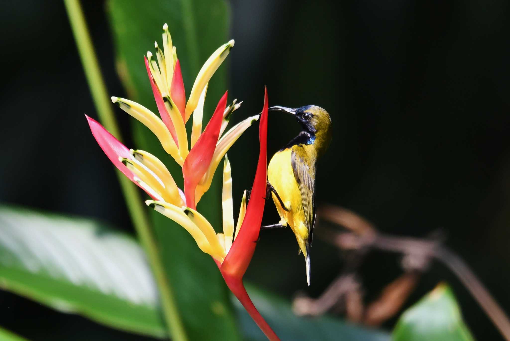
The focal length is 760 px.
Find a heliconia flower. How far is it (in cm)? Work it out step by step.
Pixel: (182, 113)
Opposite edges: (163, 25), (206, 191)
Apparent size = √((206 − 163)² + (191 − 25)²) = 171 px
Actual size ≈ 8.8 cm
Distance from the camera = focal length × actual size / apparent size = 760 × 8.8 / 171 = 39.1 cm
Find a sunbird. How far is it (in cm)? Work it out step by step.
Pixel: (299, 175)
Opposite edges: (307, 107), (308, 284)
Apparent size = √((308 − 307)² + (284 − 107)²) = 177 px
Actual size ≈ 10.6 cm
Distance from the camera = focal length × actual size / apparent size = 760 × 10.6 / 177 = 45.5 cm
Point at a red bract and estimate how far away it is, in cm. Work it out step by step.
Pixel: (253, 208)
Opposite edges: (237, 274), (267, 89)
Apparent size = √((267 − 237)² + (274 − 89)²) = 187 px
Actual size ≈ 9.3 cm
Distance from the camera = focal length × actual size / apparent size = 760 × 9.3 / 187 = 37.8 cm
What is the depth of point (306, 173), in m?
0.46
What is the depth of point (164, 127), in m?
0.39
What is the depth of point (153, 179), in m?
0.39
